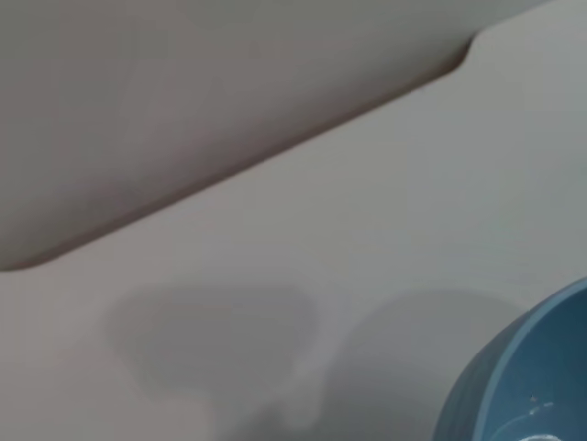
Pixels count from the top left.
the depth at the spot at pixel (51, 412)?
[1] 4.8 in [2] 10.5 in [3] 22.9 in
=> [2]
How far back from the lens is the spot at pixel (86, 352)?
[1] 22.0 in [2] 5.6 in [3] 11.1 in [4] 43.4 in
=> [3]
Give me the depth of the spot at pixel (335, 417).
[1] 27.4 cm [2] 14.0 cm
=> [1]
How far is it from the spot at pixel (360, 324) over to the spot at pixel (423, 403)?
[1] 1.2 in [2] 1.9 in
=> [2]
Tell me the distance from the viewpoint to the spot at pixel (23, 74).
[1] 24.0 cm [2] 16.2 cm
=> [1]
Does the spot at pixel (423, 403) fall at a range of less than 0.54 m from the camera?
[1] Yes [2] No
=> [1]
